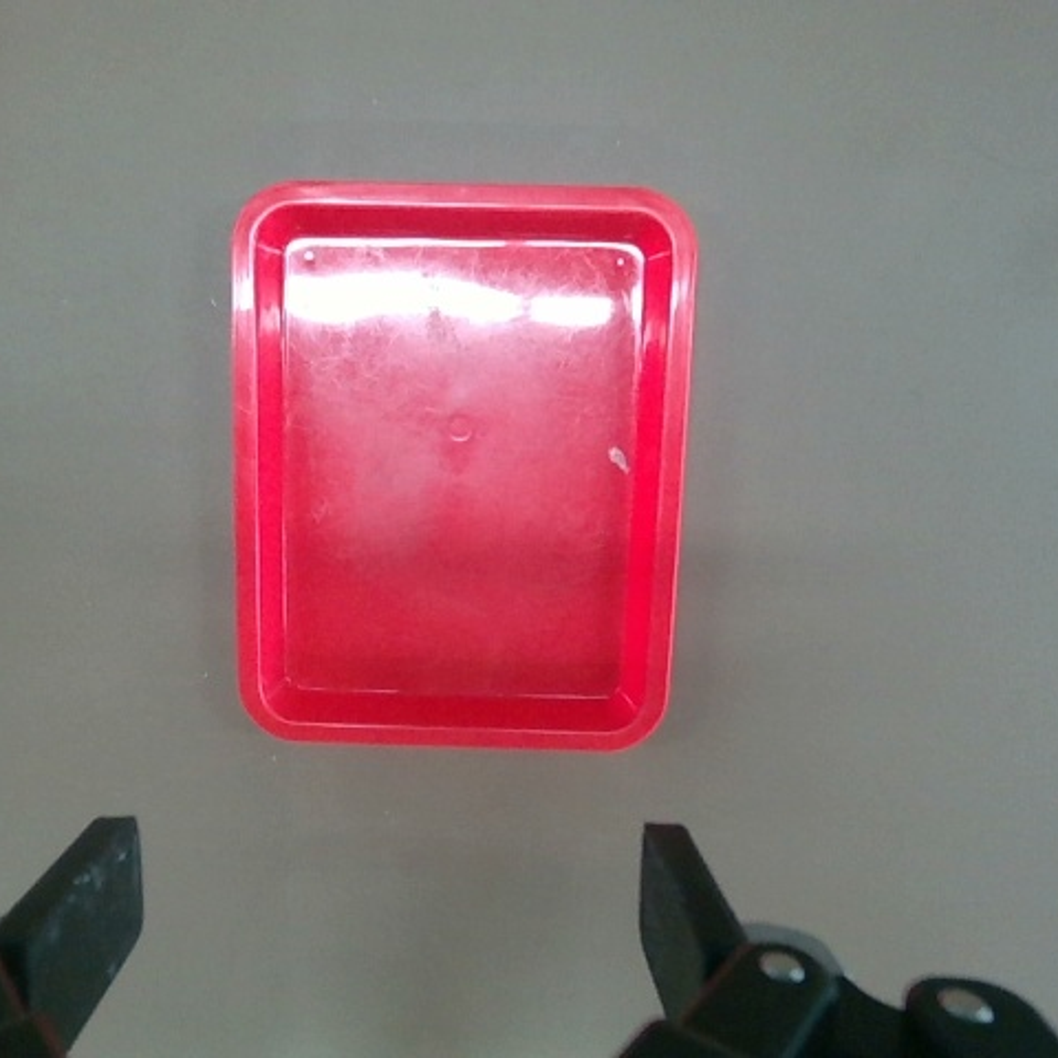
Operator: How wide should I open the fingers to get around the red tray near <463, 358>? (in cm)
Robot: 26.2 cm
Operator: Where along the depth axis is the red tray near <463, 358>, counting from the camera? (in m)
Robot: 0.519 m
